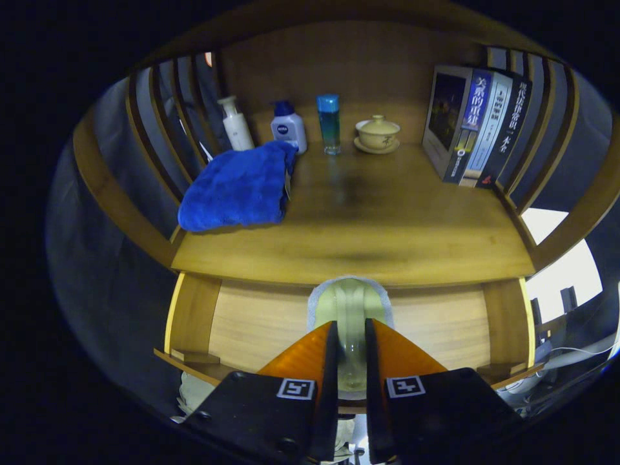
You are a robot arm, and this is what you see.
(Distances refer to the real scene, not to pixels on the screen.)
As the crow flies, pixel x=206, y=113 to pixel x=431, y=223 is 46.8 cm.
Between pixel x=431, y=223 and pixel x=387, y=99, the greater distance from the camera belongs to pixel x=387, y=99.
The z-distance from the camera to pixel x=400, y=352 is 8.5 cm.
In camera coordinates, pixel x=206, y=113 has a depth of 32.0 cm.
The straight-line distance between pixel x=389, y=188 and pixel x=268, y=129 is 33.0 cm.
